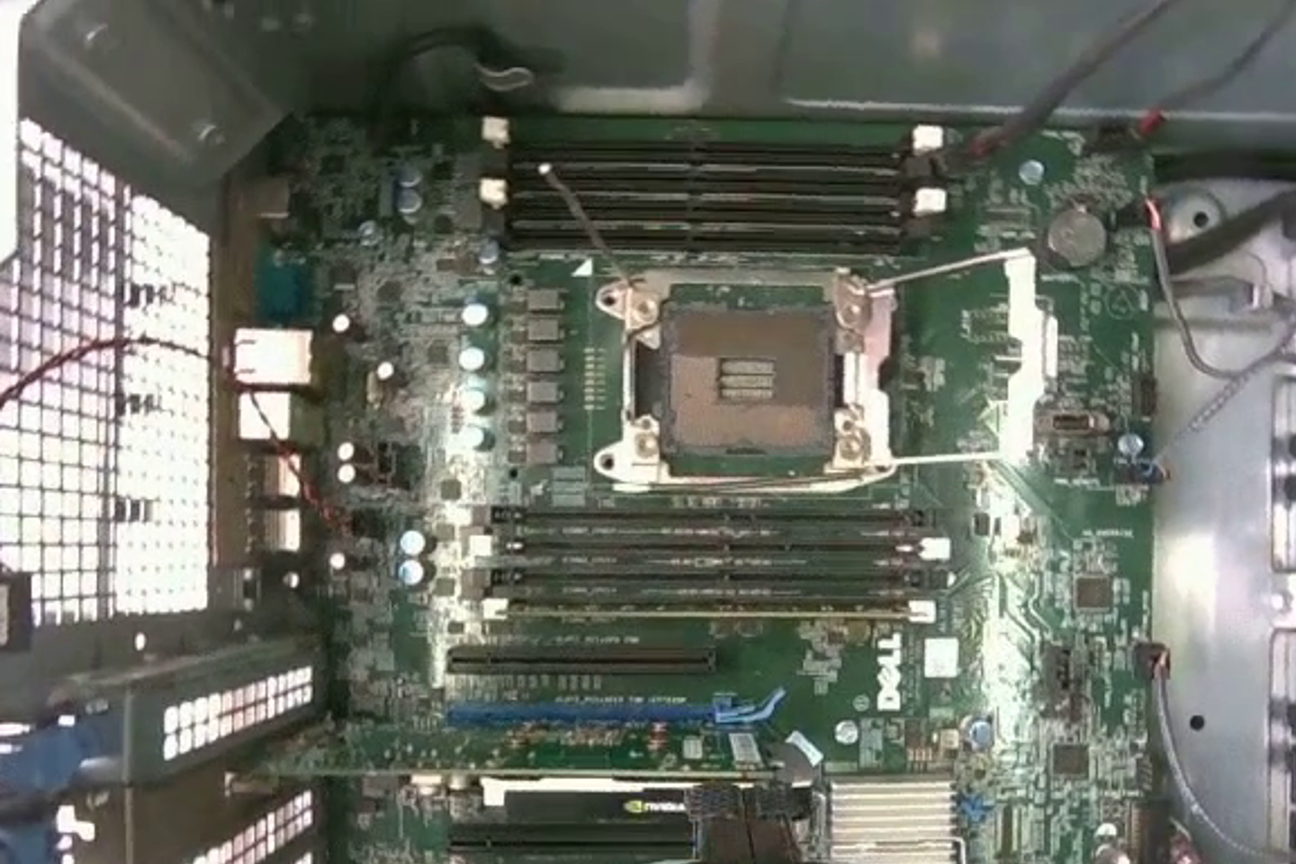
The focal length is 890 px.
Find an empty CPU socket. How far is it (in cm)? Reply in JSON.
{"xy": [743, 376], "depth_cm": 30.4}
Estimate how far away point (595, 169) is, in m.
0.301
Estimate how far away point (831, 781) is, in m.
0.304
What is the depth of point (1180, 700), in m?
0.322
